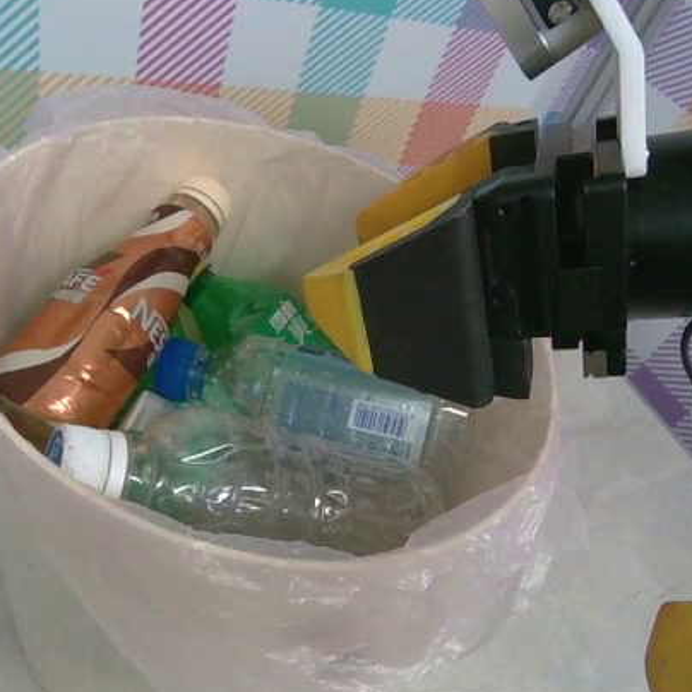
**Question:** Does reaching the brown bottle at 72,367 mean moving the hand left or right?
**Answer:** left

**Question:** Fingers closer to the blue cap at 184,358 or the bin at 271,651?
**Answer:** the bin

**Question:** Advance the TCP 8.7 centimetres along its approach direction: would it remain short of the brown bottle at 72,367?
**Answer:** yes

